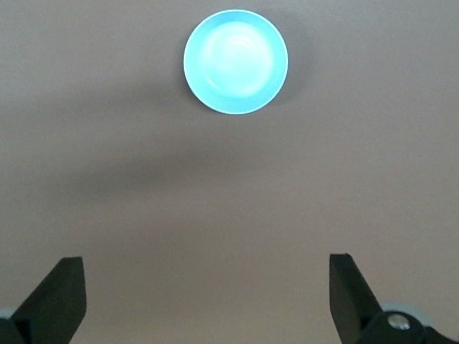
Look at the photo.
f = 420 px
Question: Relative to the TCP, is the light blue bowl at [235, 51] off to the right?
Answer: Yes

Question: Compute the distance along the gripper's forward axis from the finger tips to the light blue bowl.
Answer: Approximately 364 millimeters

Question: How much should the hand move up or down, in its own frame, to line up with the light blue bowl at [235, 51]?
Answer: 93 millimeters up

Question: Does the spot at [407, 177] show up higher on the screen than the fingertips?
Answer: Yes

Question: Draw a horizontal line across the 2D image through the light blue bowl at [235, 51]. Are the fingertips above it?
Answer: No

